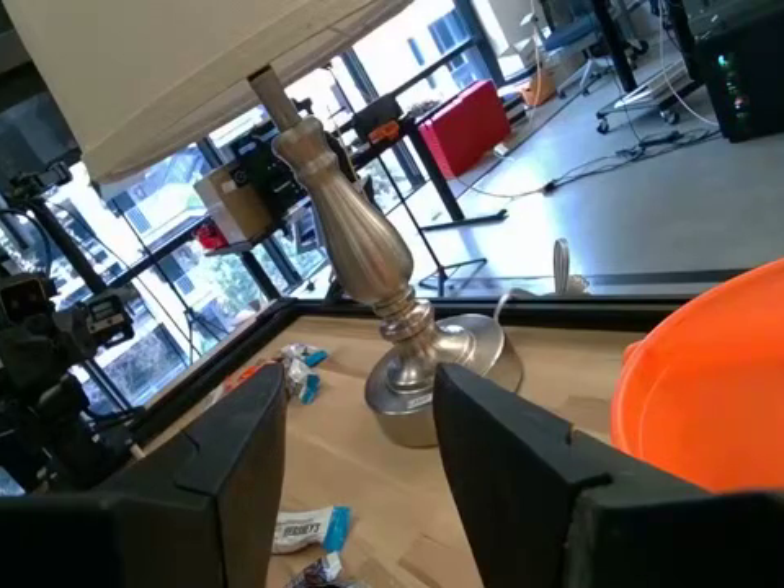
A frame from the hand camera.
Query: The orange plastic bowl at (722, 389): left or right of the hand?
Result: Right.
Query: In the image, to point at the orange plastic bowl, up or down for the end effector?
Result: Down.
